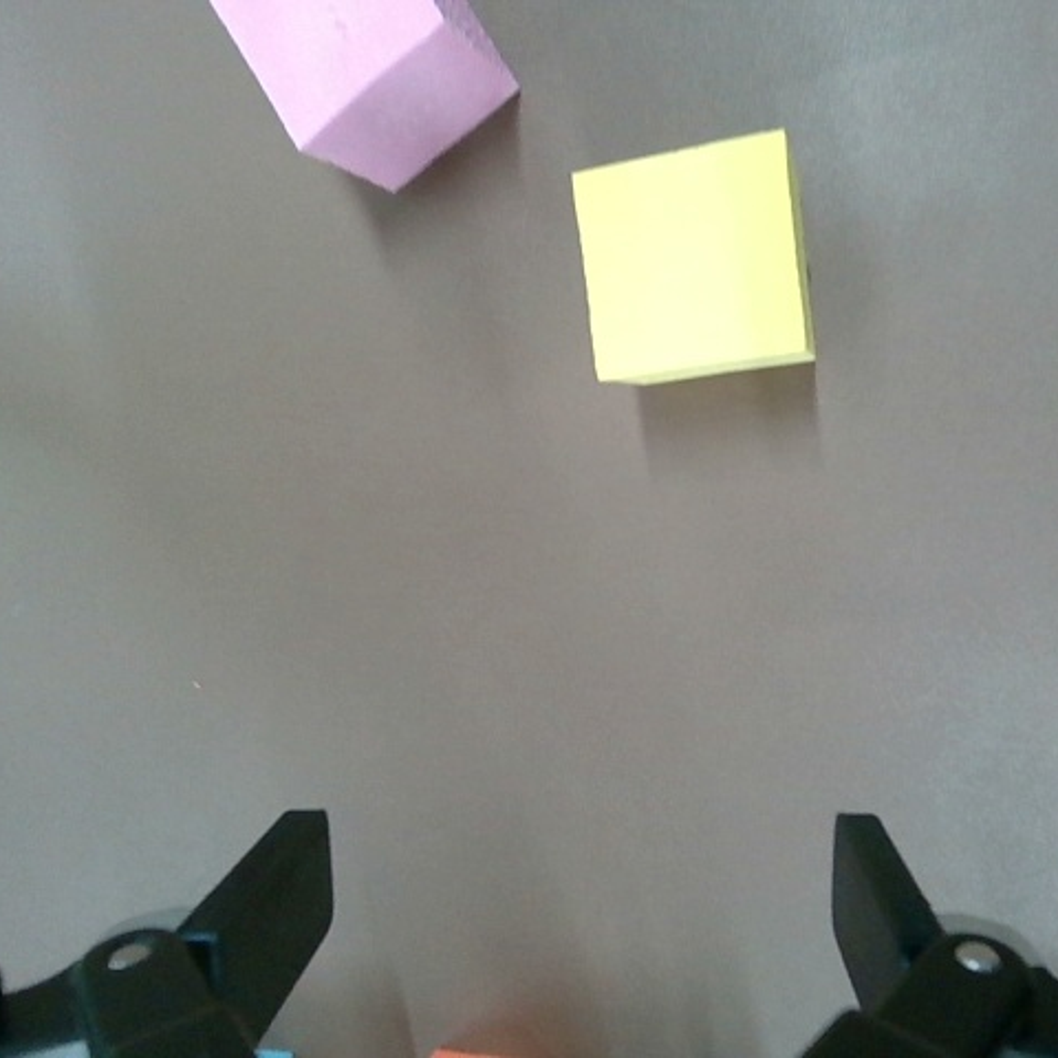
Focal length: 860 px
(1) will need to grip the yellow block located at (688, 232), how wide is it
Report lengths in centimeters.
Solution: Maybe 6.3 cm.
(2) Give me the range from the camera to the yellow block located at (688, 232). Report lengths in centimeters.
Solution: Approximately 24.3 cm.
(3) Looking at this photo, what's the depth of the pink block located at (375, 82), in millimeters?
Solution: Roughly 261 mm.
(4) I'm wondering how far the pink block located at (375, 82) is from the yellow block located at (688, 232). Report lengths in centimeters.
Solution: ~11.1 cm
